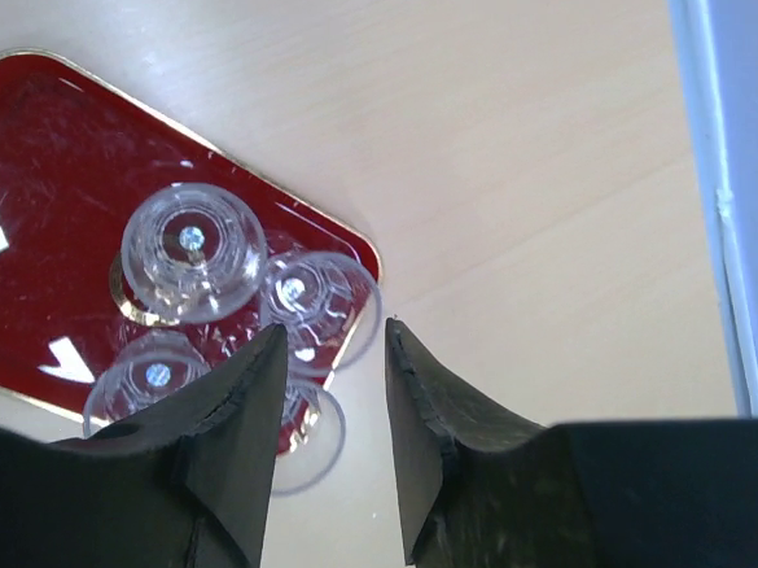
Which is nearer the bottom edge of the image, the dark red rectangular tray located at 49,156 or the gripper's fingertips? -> the gripper's fingertips
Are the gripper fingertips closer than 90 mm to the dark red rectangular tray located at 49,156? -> nope
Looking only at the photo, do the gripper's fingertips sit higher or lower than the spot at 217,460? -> higher
